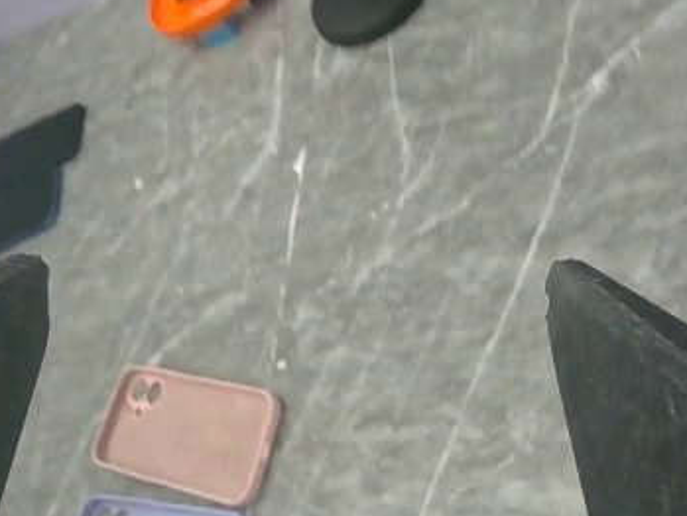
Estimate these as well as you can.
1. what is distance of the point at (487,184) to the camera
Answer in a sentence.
The point at (487,184) is at a depth of 0.567 m.
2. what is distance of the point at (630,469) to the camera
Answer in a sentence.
The point at (630,469) is at a depth of 0.111 m.
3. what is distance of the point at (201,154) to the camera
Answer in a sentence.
The point at (201,154) is at a depth of 0.732 m.
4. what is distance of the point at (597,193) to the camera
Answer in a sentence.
The point at (597,193) is at a depth of 0.522 m.
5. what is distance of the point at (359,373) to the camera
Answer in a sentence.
The point at (359,373) is at a depth of 0.559 m.
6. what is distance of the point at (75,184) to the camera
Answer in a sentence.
The point at (75,184) is at a depth of 0.812 m.
